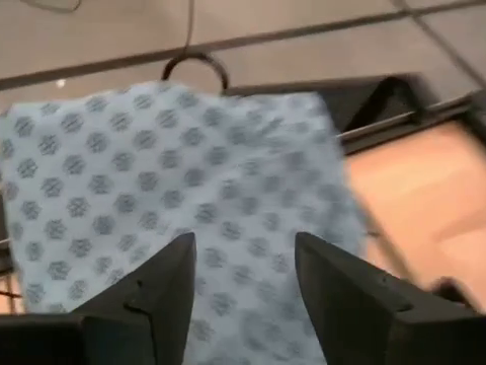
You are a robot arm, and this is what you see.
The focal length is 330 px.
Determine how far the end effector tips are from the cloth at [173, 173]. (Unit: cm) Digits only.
8.9
